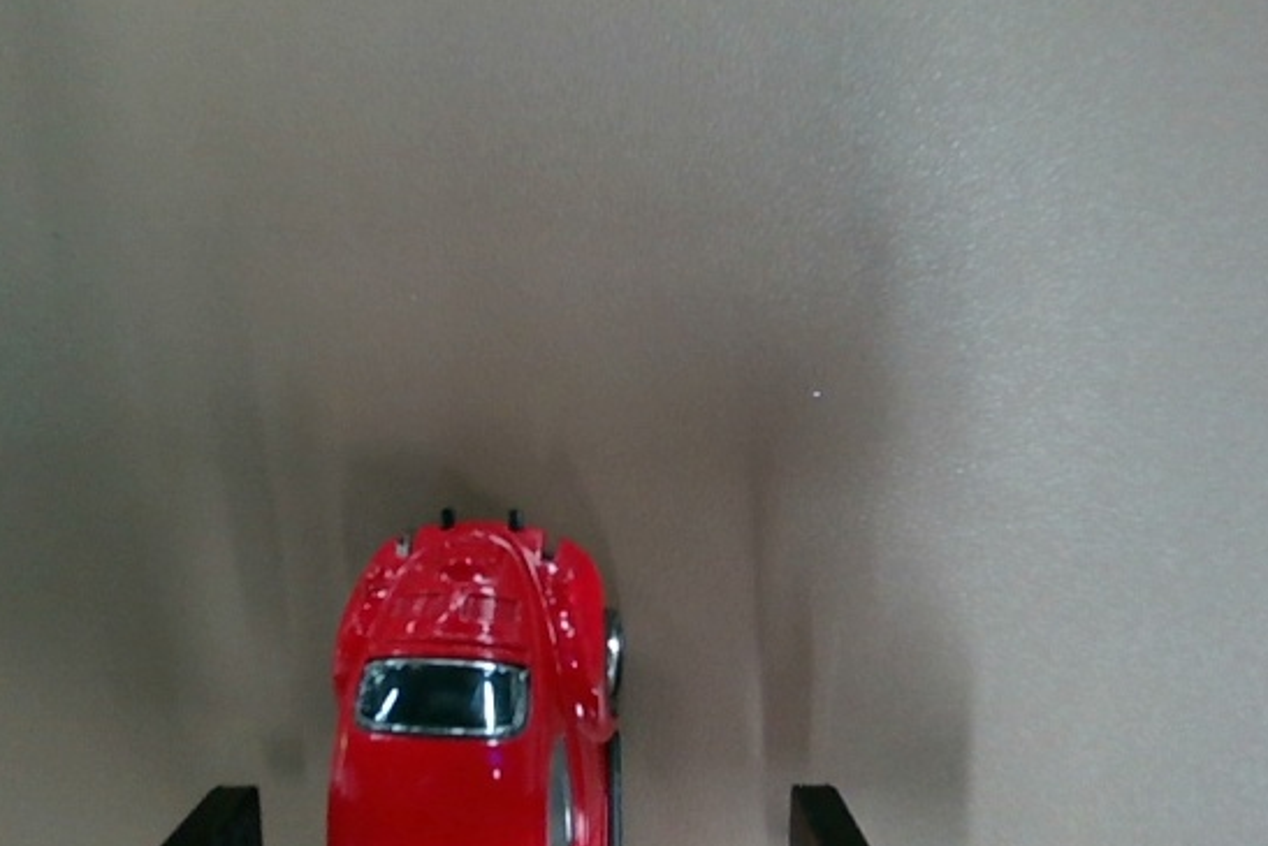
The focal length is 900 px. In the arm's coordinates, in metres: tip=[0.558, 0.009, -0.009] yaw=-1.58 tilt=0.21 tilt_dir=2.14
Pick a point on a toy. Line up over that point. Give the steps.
Toy: at (467, 793)
Where the gripper would land: (528, 803)
Error right in the image ≈ 0.001 m
Error up in the image ≈ 0.024 m
Image right, in the arm's axes = (cos(yaw), sin(yaw)) = (cos(-1.58), sin(-1.58)) = (-0.009, -1.000)
Image up, in the arm's axes = (-sin(yaw), cos(yaw)) = (1.000, -0.009)
Move = error right × image right + error up × image up = 0.001 × (-0.009, -1.000) + 0.024 × (1.000, -0.009) = (0.024, -0.001) m
Target = tip + move = (0.558, 0.009) + (0.024, -0.001) = (0.582, 0.008) m
Length of the move = √(0.024² + (-0.001)²) = 0.024 m
Lined up before moving (within 0.02 m)? 0.024 ≥ 0.02, so no
